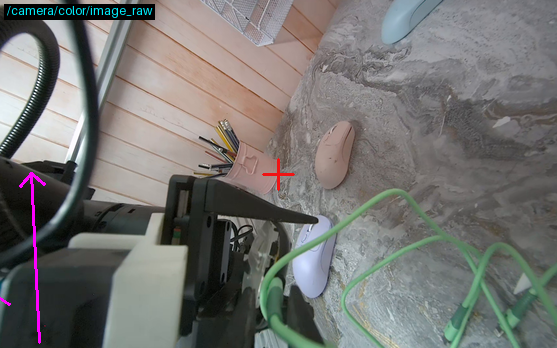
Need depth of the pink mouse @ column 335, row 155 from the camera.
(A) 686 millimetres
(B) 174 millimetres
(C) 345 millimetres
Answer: C
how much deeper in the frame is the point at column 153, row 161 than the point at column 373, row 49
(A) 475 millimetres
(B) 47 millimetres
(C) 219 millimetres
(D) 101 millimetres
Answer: C
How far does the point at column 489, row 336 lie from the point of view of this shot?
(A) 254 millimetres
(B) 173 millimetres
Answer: B
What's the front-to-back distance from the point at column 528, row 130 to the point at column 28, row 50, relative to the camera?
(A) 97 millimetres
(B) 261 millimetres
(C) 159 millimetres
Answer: B
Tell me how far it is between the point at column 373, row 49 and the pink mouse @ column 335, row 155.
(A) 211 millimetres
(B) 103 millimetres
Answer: A
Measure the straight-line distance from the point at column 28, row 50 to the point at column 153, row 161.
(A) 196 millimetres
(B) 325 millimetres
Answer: B
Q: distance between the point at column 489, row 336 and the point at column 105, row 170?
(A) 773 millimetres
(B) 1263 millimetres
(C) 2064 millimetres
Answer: A
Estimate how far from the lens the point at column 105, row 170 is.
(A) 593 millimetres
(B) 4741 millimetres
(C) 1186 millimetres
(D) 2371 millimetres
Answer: A
